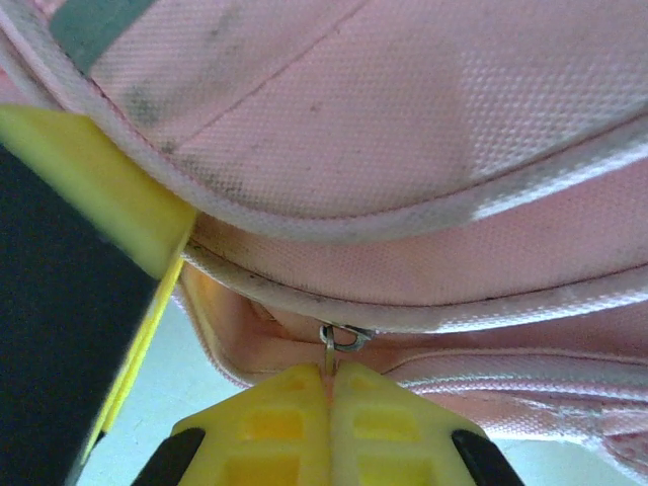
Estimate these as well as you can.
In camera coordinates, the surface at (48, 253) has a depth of 53 millimetres.
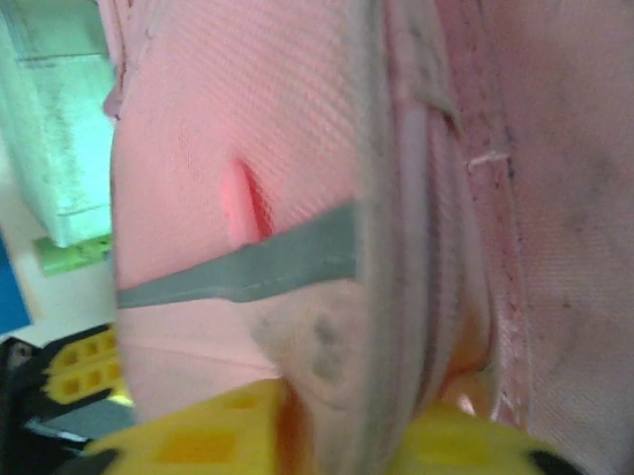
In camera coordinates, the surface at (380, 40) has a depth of 78 millimetres.
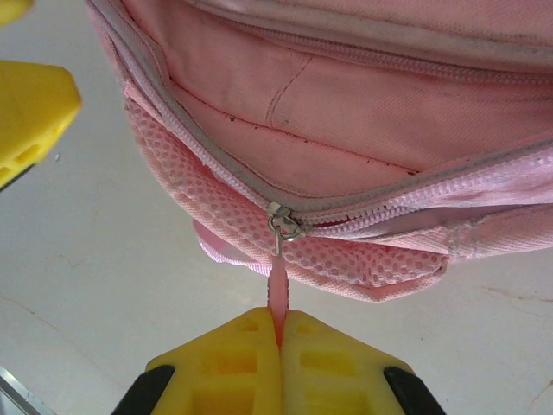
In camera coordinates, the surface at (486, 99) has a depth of 102 millimetres.
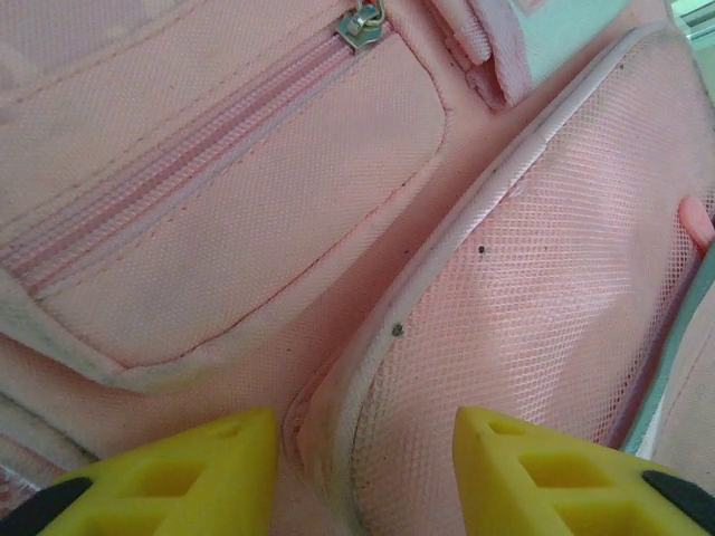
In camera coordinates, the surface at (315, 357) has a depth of 105 millimetres.
